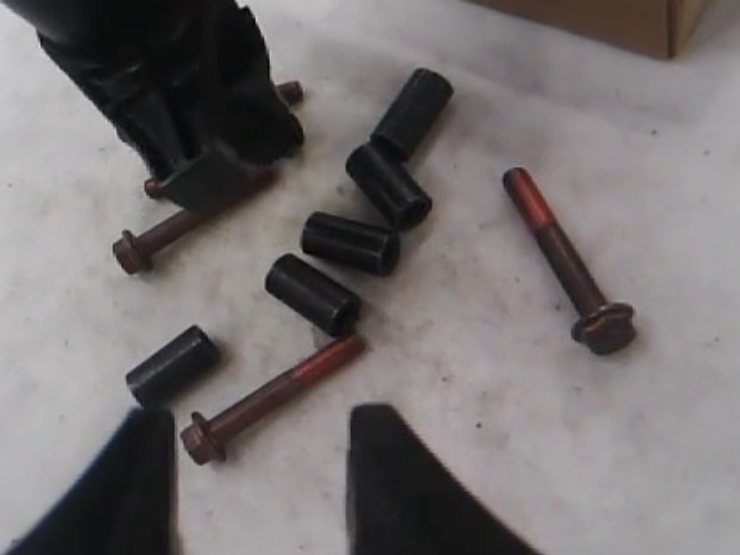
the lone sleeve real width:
2 cm
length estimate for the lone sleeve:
4 cm
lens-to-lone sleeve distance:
33 cm
